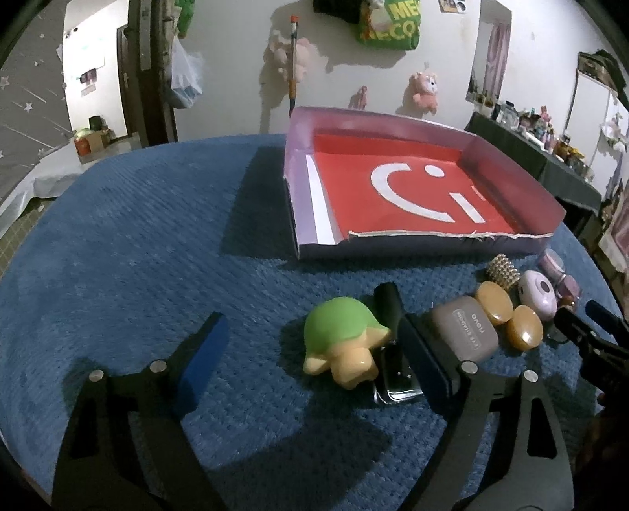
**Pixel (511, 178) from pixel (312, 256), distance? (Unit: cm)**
31.7cm

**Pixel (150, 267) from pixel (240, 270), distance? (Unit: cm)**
7.8cm

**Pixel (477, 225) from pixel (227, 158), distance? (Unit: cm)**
33.1cm

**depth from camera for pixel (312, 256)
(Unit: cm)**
17.1cm

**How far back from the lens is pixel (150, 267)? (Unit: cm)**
16.3cm

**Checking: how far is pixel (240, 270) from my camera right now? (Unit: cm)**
16.9cm

